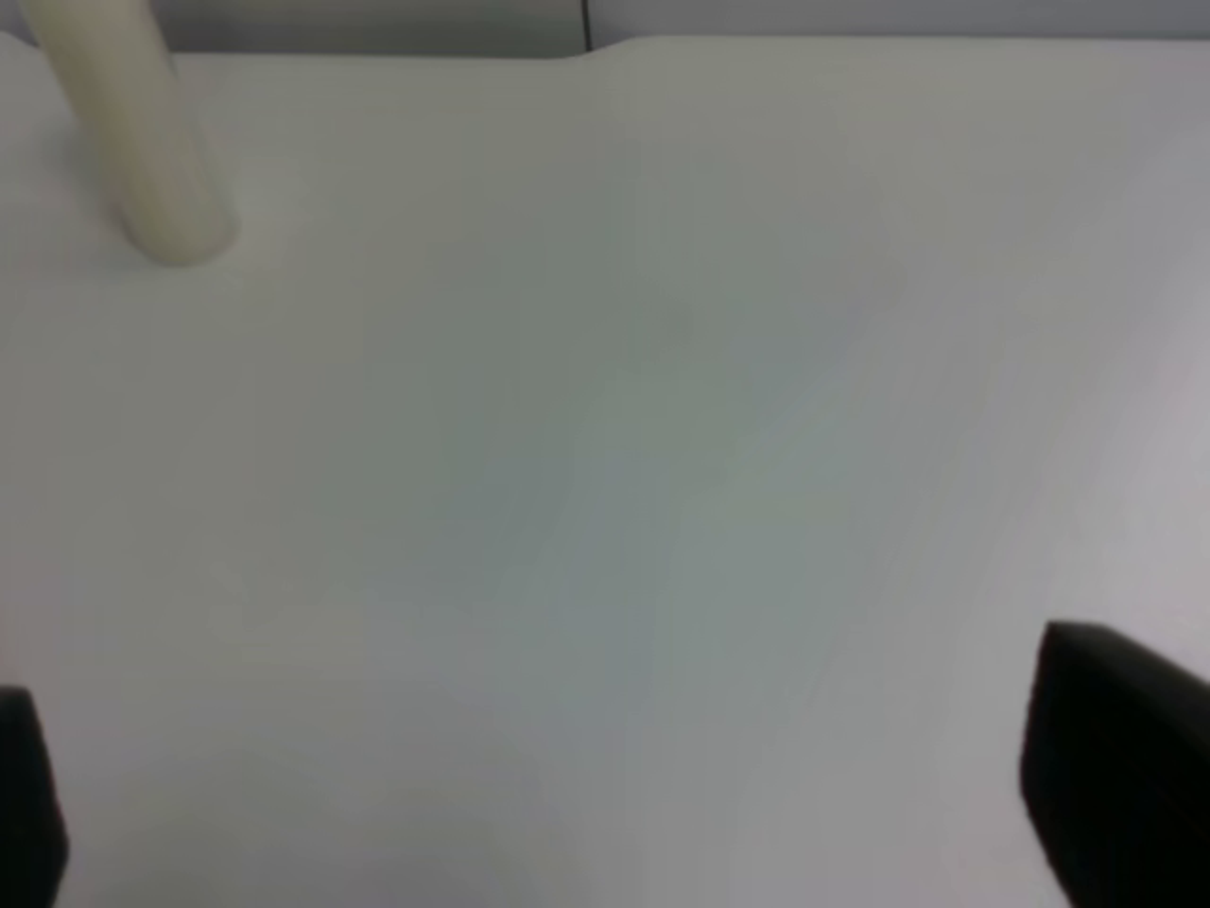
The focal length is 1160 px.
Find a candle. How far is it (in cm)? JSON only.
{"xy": [131, 131], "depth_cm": 41.9}
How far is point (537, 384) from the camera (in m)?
0.42
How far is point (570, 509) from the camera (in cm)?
38.7
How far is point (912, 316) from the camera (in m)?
0.44
